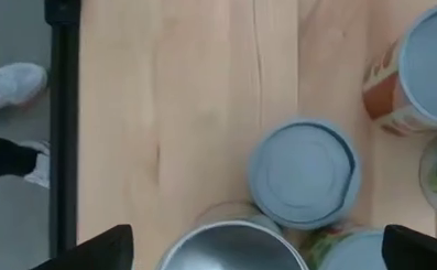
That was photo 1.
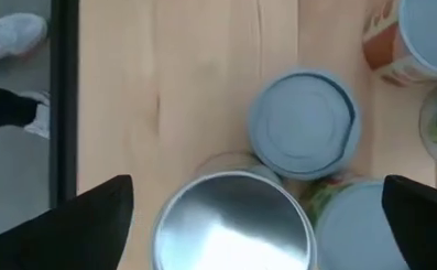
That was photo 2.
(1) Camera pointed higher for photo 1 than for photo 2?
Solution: yes
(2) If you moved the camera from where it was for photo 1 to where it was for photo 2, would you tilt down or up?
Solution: down
